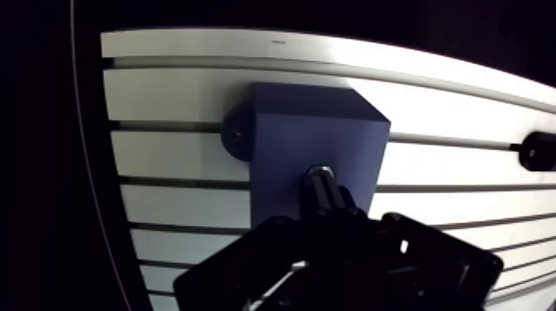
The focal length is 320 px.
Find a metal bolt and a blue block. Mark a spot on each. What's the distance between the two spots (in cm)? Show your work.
Metal bolt: at (320, 181), depth ≈ 16.7 cm
Blue block: at (314, 136), depth ≈ 16.7 cm
Gap across the image ≈ 2.4 cm
Depth gap = 16.7 - 16.7 = 0.0 cm
Straight-line distance = √(gap across the image² + depth gap²) = √(2.4² + 0.0²) = 2.4 cm
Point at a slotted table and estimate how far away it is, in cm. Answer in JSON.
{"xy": [182, 90], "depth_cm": 22.2}
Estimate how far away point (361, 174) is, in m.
0.180
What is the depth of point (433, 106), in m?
0.237
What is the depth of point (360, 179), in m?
0.181
